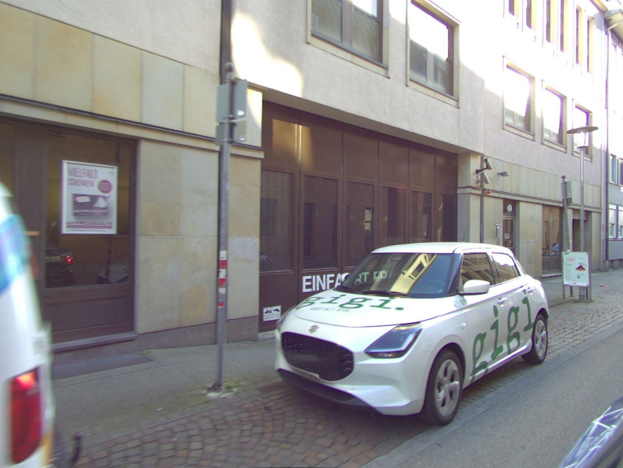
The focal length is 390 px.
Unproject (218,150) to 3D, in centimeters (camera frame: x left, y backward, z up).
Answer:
(146, -597, 125)

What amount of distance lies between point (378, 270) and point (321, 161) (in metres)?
4.13

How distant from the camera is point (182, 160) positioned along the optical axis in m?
5.53

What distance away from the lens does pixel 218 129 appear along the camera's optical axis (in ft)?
14.2

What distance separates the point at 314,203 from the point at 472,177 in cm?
577

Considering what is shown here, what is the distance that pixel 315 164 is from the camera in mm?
7885

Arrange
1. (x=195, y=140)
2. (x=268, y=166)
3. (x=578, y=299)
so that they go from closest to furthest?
(x=195, y=140)
(x=268, y=166)
(x=578, y=299)

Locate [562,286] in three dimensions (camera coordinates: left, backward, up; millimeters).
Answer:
(-7922, -12644, -1593)

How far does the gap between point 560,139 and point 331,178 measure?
480 inches

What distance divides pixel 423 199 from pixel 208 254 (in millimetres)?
6509

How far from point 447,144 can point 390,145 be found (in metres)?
2.20

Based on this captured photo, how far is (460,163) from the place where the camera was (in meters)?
11.5

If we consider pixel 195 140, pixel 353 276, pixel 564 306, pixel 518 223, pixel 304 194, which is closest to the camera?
pixel 353 276

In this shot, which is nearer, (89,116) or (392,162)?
(89,116)

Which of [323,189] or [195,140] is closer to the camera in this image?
[195,140]

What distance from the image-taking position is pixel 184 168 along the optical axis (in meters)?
5.57

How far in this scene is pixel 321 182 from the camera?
798 centimetres

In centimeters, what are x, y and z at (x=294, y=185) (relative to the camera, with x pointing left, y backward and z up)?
(34, -752, 91)

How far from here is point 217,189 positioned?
5.97 metres

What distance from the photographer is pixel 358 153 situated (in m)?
8.69

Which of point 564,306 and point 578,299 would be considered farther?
point 578,299

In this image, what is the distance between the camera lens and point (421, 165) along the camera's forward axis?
33.8 feet

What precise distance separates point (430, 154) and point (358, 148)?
2.84 metres
